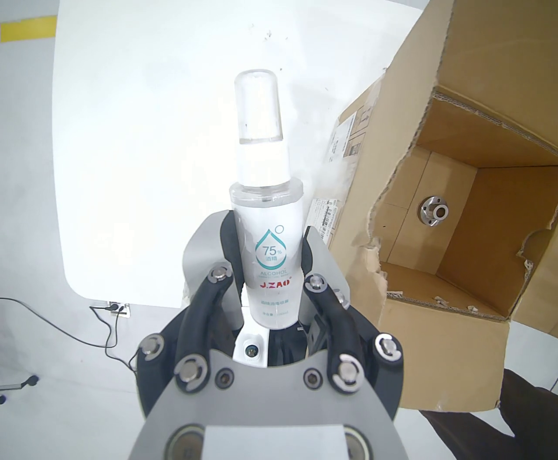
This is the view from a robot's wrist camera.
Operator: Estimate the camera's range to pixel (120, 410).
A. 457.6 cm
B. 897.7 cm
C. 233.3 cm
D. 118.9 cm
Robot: D
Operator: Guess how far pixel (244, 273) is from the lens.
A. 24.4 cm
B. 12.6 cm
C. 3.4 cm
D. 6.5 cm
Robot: B
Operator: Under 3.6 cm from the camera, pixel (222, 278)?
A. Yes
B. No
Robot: B
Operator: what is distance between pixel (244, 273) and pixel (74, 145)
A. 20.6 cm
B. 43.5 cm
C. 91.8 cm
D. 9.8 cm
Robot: B
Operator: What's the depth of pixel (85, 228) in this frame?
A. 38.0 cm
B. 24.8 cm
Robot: A
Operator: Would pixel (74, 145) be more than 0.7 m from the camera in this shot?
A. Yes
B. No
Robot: B
